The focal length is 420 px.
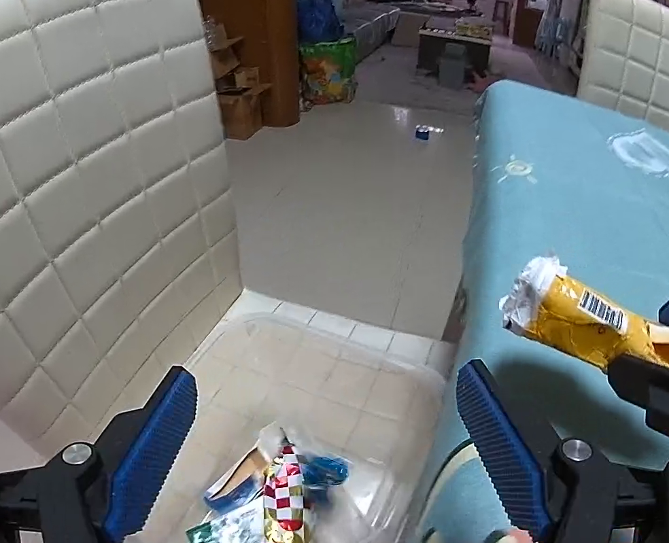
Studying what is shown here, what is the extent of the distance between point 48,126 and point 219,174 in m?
0.234

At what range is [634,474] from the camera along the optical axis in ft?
0.215

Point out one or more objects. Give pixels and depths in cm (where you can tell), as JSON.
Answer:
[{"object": "cream quilted chair", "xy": [35, 177], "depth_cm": 26.6}, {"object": "clear plastic bin", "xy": [395, 483]}]

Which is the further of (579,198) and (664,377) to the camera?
(579,198)

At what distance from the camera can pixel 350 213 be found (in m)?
1.604

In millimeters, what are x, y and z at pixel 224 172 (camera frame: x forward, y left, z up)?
(489, 135, 120)

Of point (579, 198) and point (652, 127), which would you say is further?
point (652, 127)

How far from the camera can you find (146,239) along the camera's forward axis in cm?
40.7

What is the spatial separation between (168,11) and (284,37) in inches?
72.32

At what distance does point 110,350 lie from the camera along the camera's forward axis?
39.2 cm

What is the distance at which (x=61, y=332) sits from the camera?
0.320m

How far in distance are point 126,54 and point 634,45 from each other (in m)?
0.737

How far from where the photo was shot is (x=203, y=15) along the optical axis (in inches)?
72.82

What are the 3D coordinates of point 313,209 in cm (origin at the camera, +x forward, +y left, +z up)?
(161.7, 8.0, 24.1)

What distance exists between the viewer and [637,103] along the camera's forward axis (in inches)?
21.14

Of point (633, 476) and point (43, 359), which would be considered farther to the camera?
point (43, 359)

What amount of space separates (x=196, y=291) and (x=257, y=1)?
185.5 centimetres

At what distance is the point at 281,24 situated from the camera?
72.86 inches
